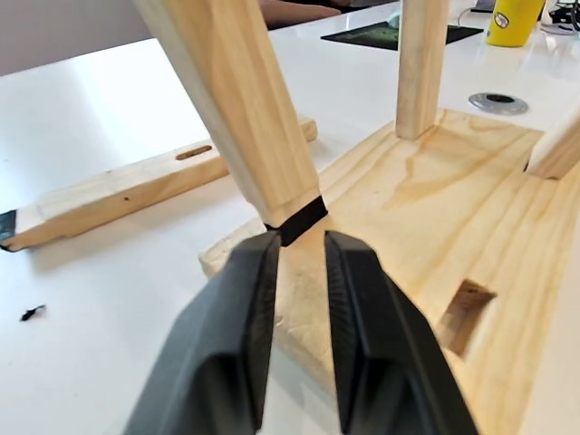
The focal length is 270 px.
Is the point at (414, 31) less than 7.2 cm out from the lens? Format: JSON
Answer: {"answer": false}
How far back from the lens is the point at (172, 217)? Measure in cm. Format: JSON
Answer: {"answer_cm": 20}
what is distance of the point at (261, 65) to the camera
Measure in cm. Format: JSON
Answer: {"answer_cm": 10}
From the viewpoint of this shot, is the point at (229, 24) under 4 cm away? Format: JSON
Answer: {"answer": false}
